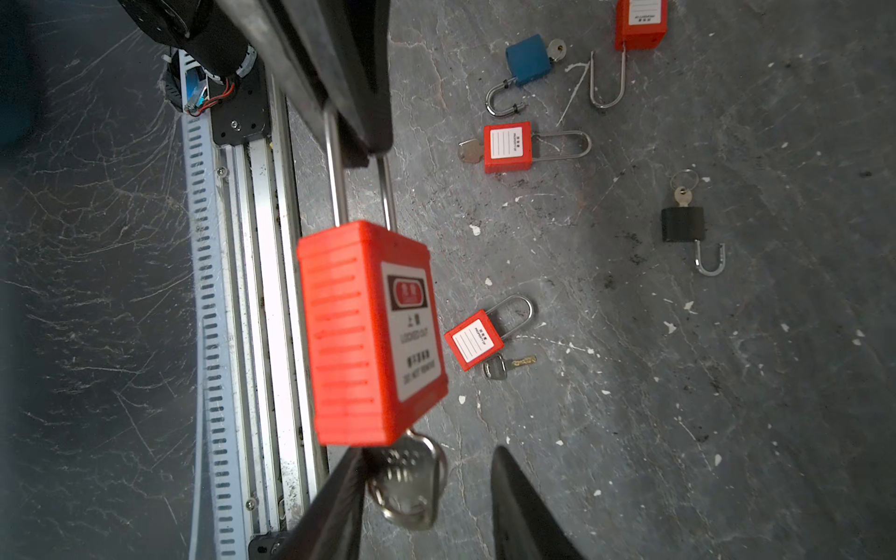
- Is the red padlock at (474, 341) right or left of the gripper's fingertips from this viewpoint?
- right
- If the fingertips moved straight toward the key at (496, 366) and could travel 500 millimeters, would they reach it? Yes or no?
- yes
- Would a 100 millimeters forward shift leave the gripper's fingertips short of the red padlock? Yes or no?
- yes
